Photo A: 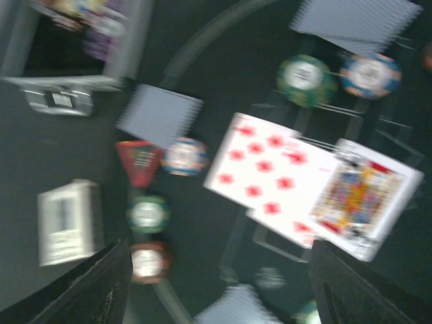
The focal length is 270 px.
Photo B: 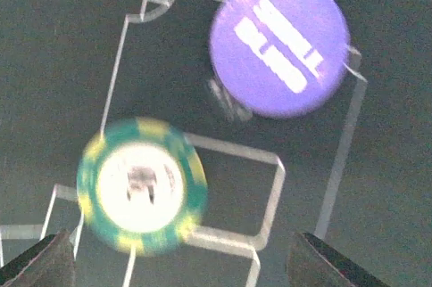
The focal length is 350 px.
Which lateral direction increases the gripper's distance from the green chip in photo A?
Left
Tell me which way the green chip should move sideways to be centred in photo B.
Right
